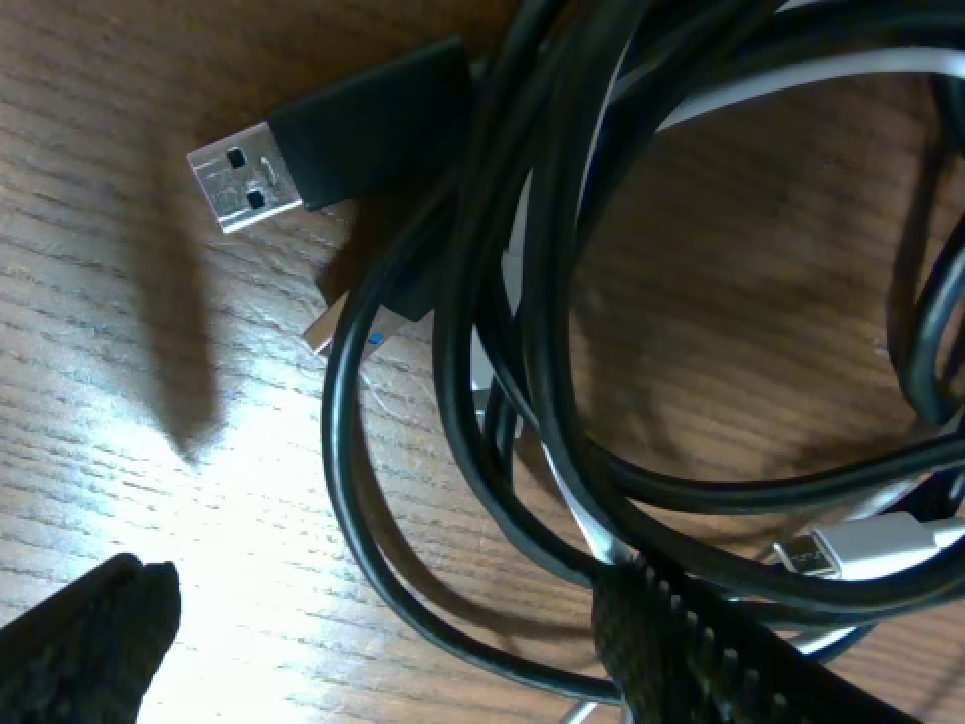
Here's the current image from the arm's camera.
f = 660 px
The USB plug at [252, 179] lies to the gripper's left.
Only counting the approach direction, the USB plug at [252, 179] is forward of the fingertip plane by 0.024 metres.
